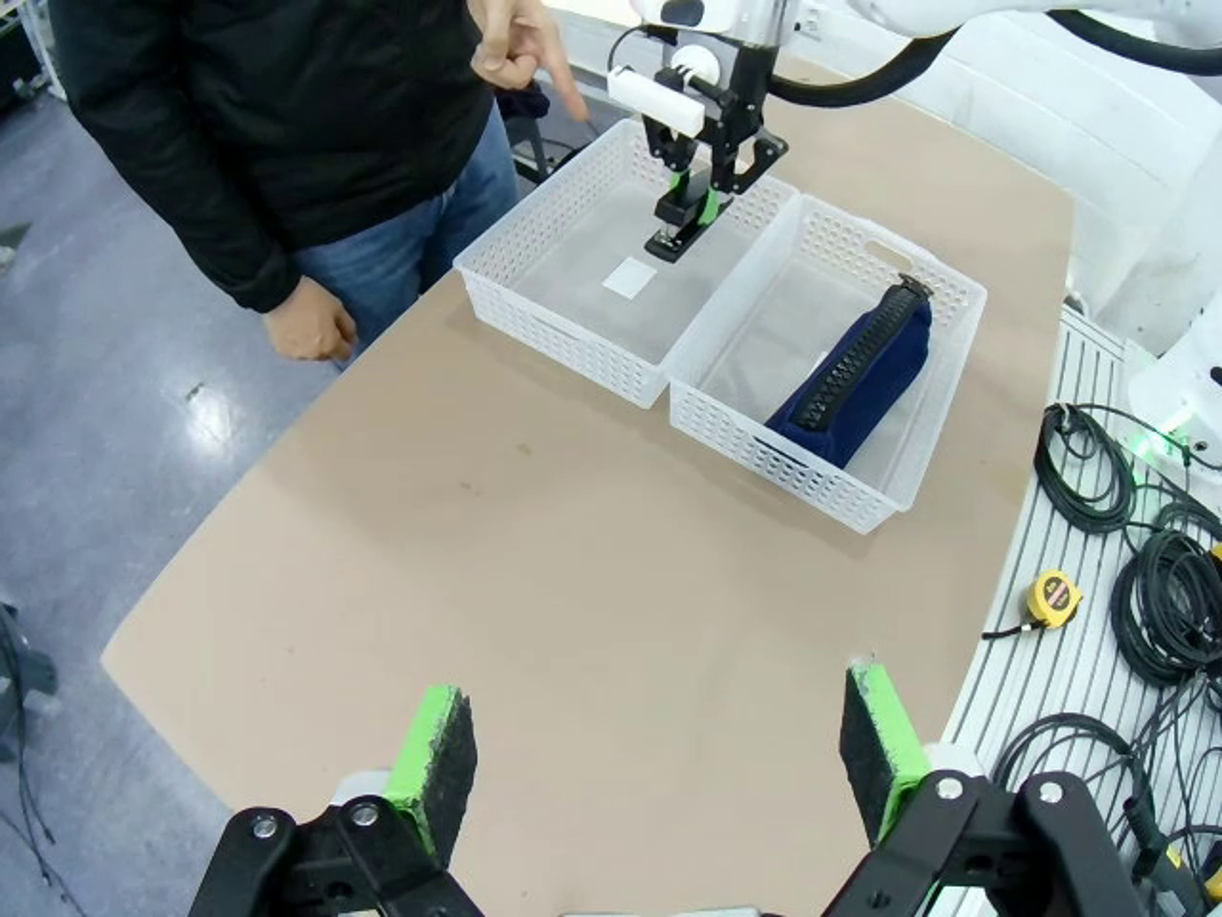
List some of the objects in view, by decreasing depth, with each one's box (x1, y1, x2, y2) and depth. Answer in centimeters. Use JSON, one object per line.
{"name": "white plastic basket", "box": [670, 197, 987, 533], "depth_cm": 68.6}
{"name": "white square paper", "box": [603, 258, 657, 300], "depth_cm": 66.5}
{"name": "white plastic basket", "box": [456, 120, 796, 407], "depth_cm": 66.1}
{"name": "yellow tape measure", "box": [1027, 569, 1083, 629], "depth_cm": 62.7}
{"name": "dark blue pouch", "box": [766, 275, 932, 468], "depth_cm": 52.8}

